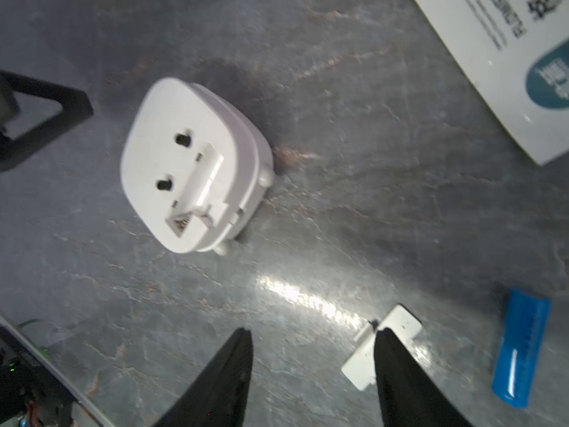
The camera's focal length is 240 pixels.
How long is a straight line from the fingertips to the blue battery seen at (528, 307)? Report lengths in centimeters.
Answer: 9.8 centimetres
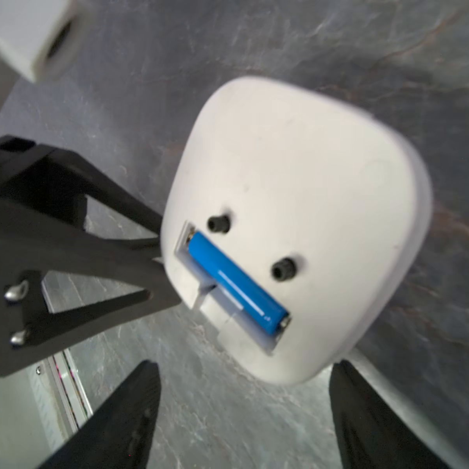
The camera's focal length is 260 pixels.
How long is a straight line from the fingertips to the blue battery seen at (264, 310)? Report lengths in centimeters.
Answer: 2.7 centimetres
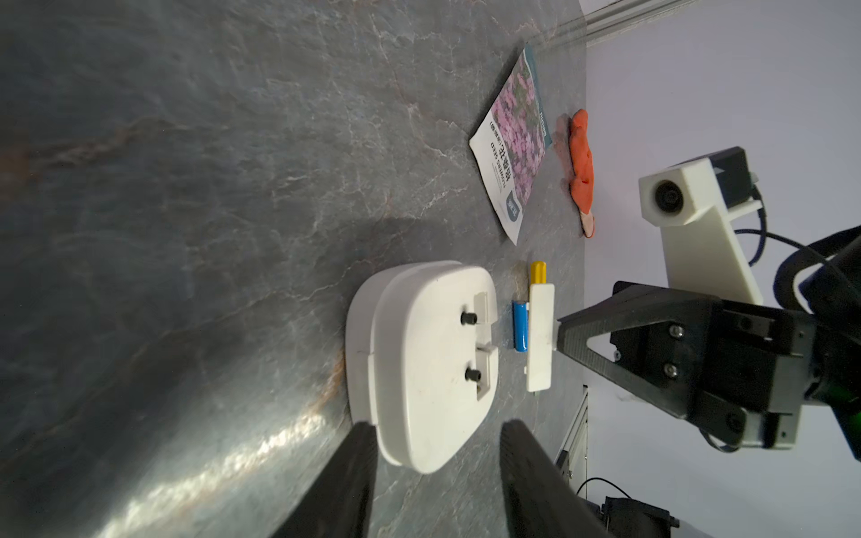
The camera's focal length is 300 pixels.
How long is a straight line from the fingertips to the flower seed packet? Report lengths in centimeters.
Answer: 24.5 centimetres
